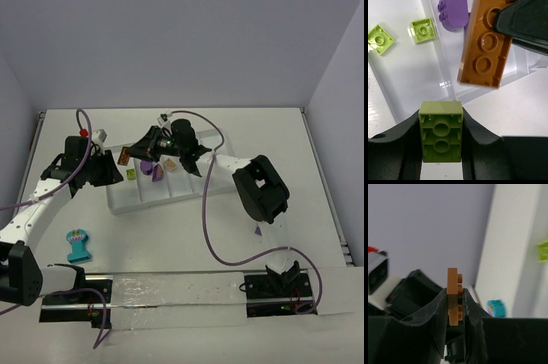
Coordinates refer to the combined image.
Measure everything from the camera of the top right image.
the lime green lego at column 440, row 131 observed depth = 11.2 cm
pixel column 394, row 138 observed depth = 6.7 cm
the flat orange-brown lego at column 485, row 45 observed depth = 10.5 cm
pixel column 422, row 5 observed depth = 24.3 cm
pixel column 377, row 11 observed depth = 21.6 cm
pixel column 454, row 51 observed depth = 28.1 cm
